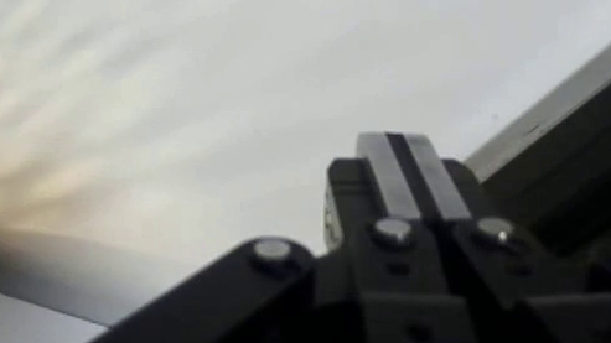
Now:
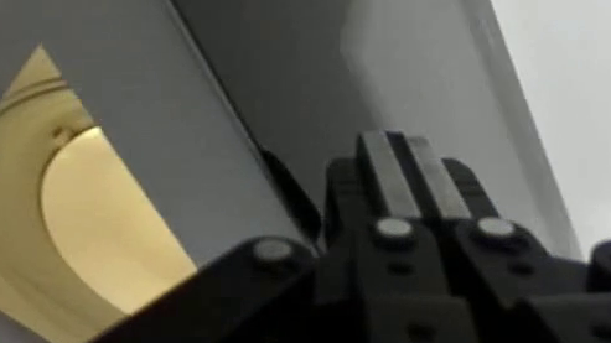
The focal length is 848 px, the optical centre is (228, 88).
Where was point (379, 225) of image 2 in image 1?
on the gripper
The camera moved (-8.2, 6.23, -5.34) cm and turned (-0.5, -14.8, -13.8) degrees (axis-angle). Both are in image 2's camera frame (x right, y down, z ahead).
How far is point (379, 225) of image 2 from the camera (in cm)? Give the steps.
In image 1: it moves with the camera, so can't triangulate
Estimated depth ≈ 12.4 cm
